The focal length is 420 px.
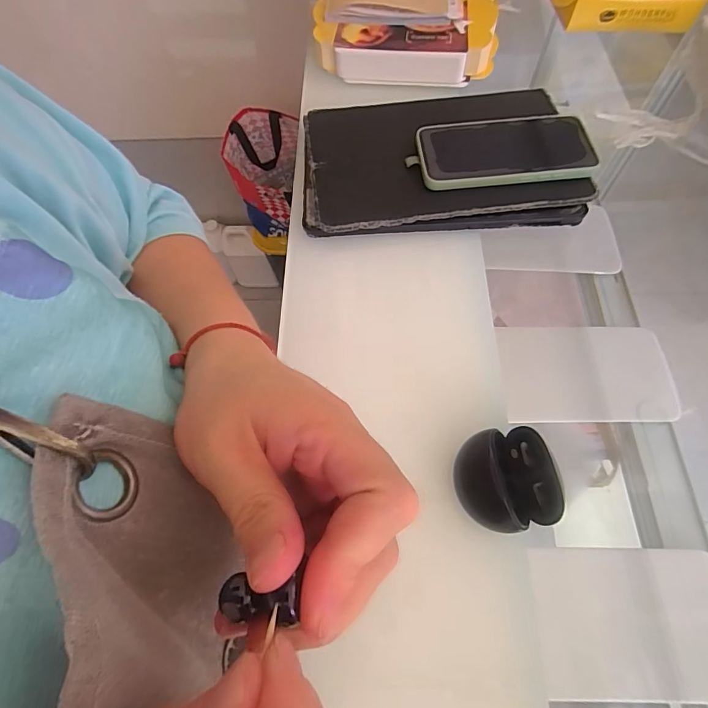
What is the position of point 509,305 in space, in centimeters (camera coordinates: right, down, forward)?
(37.7, -11.8, 102.7)

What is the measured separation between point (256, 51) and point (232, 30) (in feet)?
0.229

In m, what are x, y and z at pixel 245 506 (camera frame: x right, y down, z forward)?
(-0.034, 0.048, 0.134)

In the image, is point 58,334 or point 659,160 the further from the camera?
point 659,160

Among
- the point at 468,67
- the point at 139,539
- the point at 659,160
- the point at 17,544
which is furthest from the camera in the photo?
the point at 659,160

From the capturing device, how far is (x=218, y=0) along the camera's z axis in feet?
3.236

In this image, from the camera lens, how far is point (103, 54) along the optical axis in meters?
1.140

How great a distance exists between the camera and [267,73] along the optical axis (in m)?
1.070

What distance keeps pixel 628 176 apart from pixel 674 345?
33.67 inches

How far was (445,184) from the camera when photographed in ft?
1.228

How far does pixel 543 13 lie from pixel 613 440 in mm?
777

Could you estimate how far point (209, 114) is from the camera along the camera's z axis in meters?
1.213

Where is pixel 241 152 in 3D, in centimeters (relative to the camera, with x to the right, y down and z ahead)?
(-29.1, -52.0, 109.4)

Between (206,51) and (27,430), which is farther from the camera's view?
(206,51)

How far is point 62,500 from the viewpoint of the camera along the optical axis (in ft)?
0.426

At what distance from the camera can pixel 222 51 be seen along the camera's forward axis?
1.057m

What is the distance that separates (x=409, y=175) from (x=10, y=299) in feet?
1.086

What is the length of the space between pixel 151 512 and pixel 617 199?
127.1 centimetres

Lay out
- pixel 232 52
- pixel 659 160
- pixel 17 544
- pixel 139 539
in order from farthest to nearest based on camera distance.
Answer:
pixel 232 52, pixel 659 160, pixel 139 539, pixel 17 544

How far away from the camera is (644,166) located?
0.951 meters

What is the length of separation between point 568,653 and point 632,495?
0.440 m

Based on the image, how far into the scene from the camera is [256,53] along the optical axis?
1053 mm
